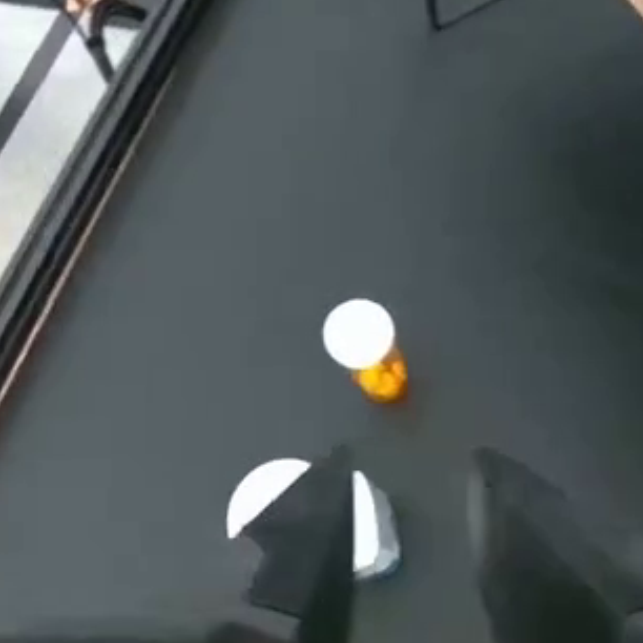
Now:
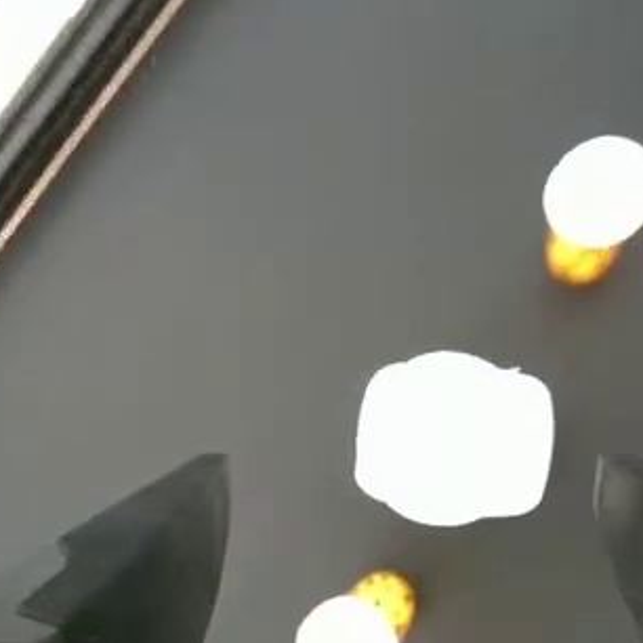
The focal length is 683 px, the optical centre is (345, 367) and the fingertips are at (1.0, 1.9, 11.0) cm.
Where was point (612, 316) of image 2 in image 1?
[415, 422]
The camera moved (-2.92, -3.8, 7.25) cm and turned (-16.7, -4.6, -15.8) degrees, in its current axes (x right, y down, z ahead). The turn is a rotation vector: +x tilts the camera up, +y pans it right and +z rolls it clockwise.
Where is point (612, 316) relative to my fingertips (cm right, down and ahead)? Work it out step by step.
Match in image 1: (415, 422)
Lens distortion: small
Corrected for the turn = (415, 422) rotated by (16.7, 4.6, 15.8) degrees = (482, 248)
Disparity in x = 482 − 612 = -130 px
Pixels from centre = 482 − 345 = 137 px
Depth = (focal length × move right − pixels from centre × move ahead) ÷ disparity = (683 × (-2.92) − 137 × 7.25) ÷ (-130) = (-1994.36 − 993.25) ÷ (-130) = -2987.61 ÷ (-130) = 23.0 cm
Right of the camera = (x − centre x) × depth ÷ focal length = (612 − 345) × 23.0 ÷ 683 = 9.0 cm
Down from the camera = (y − centre y) × depth ÷ focal length = (316 − 367) × 23.0 ÷ 683 = -1.7 cm
From the fingertips = (right, down, depth) − fingertips = (9.0, -1.7, 23.0) − (1.0, 1.9, 11.0) = (8.0, -3.6, 12.0) cm
Between the fingers? no
